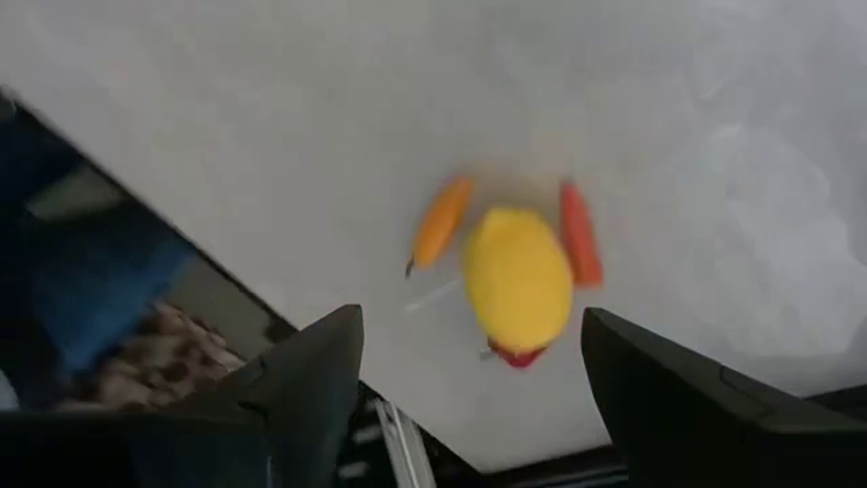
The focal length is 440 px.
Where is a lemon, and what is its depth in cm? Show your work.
Pixel: (516, 265)
Edge pixels: (498, 208), (537, 348)
Apparent size = √((537 - 498)² + (348 - 208)²) = 145 px
True size ≈ 6.6 cm
Depth = focal length × true size / apparent size = 440 × 6.6 / 145 = 20.0 cm
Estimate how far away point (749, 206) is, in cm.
18.6
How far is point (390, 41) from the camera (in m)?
0.179
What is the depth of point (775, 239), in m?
0.192
